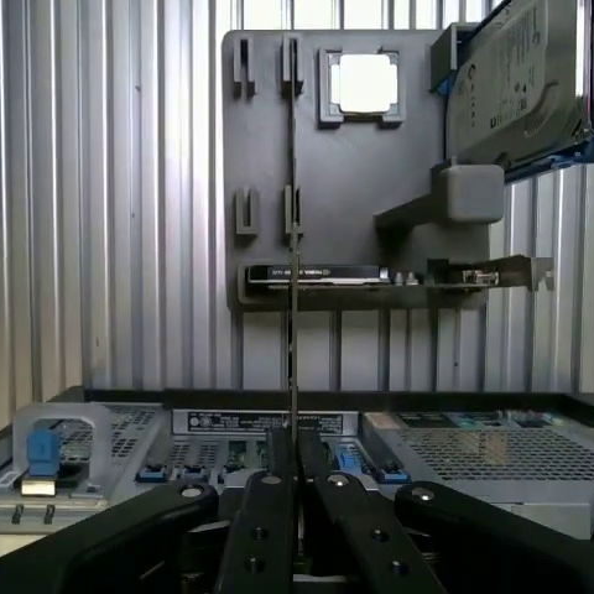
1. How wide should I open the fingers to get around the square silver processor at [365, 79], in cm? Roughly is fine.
5 centimetres
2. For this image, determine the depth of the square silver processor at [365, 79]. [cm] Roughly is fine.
36 centimetres
